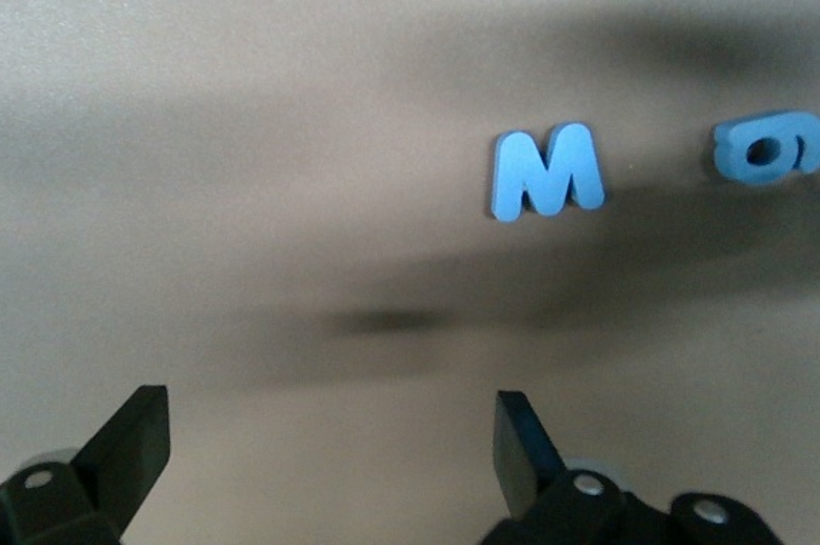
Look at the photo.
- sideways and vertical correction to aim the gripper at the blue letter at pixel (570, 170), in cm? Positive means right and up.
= 8.1, 7.3
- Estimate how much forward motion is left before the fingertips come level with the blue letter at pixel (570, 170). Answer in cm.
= 3.4
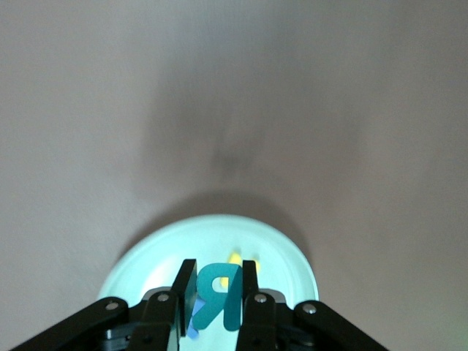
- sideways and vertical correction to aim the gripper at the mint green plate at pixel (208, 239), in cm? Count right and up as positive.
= -1.4, 0.0
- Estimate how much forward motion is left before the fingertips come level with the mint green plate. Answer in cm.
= 9.0
